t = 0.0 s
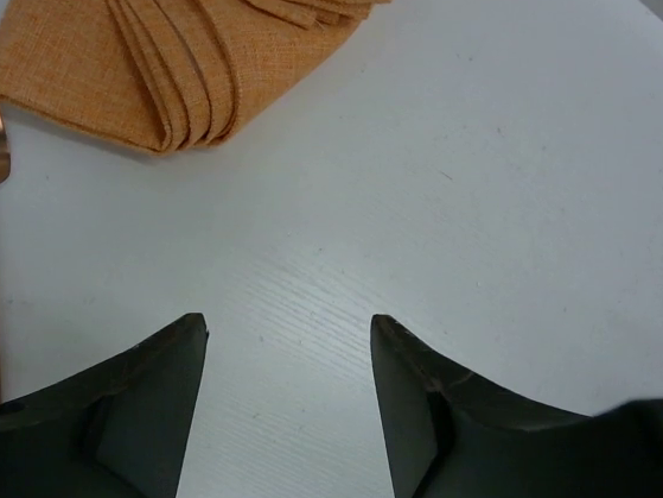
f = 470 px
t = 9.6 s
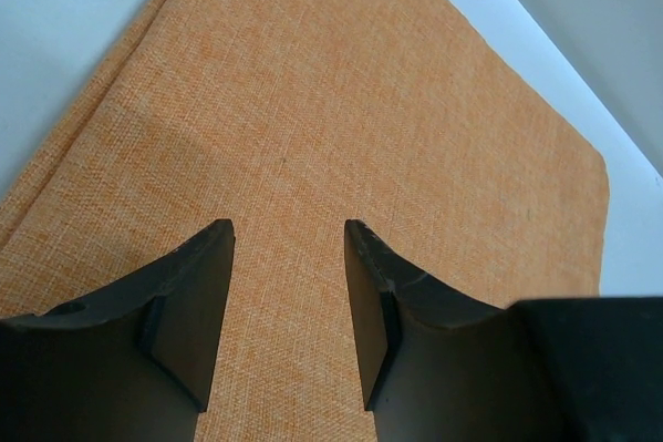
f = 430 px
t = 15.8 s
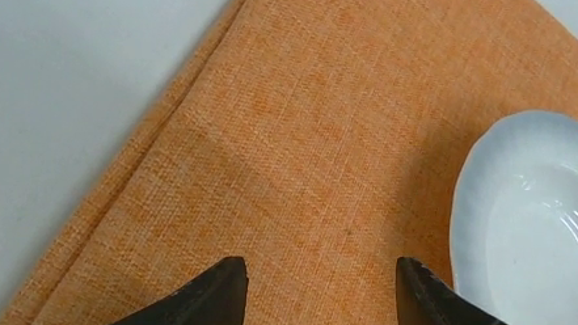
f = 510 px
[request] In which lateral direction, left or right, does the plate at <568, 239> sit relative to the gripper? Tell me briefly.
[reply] Going by the photo, right.
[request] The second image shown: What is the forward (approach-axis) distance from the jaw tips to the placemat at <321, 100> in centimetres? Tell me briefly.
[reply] 12.4 centimetres along the approach axis.
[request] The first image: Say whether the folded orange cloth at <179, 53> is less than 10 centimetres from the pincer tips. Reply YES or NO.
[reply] NO
